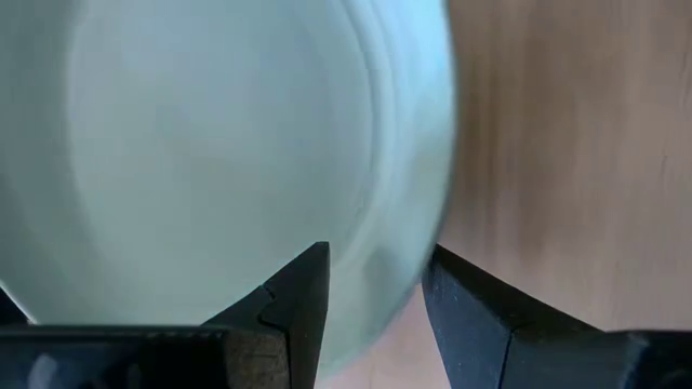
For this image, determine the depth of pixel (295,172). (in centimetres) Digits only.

12.8

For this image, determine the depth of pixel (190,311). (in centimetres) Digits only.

15.3

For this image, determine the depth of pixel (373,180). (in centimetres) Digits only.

11.9

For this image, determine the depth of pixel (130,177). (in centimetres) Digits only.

15.0

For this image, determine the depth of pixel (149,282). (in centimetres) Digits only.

15.7

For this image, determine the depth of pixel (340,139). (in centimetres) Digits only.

12.1

